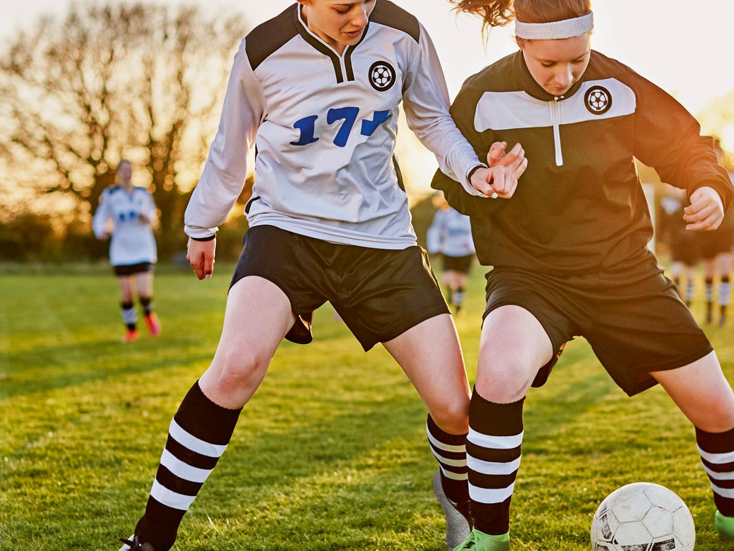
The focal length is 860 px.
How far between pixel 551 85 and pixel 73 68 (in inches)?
1348

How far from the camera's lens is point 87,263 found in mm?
39996

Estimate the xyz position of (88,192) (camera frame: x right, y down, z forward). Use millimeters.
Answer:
(-11218, -3346, 34907)

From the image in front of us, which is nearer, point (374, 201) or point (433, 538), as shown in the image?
point (374, 201)

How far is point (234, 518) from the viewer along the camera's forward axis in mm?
3887

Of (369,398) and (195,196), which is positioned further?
(369,398)

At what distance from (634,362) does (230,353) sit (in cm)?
143

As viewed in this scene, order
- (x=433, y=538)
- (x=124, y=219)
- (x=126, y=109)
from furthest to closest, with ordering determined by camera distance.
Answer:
(x=126, y=109)
(x=124, y=219)
(x=433, y=538)

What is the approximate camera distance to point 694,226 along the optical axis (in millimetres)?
3072

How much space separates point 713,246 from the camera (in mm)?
12594

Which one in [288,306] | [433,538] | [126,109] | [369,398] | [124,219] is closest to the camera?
[288,306]

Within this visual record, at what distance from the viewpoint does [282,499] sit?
4181 millimetres

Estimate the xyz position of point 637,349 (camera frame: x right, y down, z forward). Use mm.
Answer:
(967, 265, 3047)

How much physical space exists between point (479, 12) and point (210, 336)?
29.0 ft

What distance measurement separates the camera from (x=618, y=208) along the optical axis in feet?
10.4

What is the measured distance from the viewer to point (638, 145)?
3.23 meters

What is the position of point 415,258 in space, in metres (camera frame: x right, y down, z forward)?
(0.18, -0.06, 3.11)

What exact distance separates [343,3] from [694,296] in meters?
19.5

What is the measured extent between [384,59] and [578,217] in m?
0.91

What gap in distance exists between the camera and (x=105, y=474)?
184 inches

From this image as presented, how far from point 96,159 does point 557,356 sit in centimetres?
3387

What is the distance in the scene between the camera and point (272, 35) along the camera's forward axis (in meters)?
3.01
